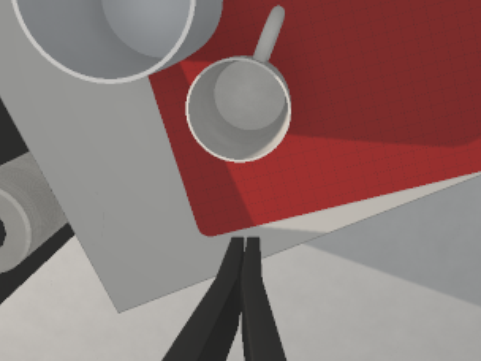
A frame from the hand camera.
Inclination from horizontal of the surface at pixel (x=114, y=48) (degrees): 87
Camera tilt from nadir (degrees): 18
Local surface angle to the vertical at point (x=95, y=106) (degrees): 90
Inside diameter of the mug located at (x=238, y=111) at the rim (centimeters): 7
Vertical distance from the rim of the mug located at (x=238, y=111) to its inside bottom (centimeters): 9
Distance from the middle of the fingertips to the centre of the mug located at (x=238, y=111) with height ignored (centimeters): 3
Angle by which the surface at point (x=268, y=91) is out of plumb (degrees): 90
